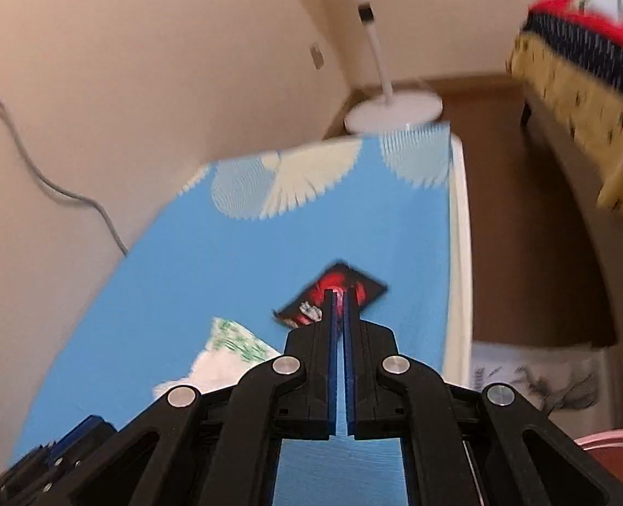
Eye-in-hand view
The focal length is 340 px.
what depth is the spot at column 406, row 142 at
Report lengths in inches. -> 16.9 in
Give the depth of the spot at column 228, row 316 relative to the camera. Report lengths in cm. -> 33.5 cm
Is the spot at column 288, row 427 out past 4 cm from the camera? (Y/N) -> Y
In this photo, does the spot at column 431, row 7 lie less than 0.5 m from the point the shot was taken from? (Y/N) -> N
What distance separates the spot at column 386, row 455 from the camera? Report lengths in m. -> 0.188 m
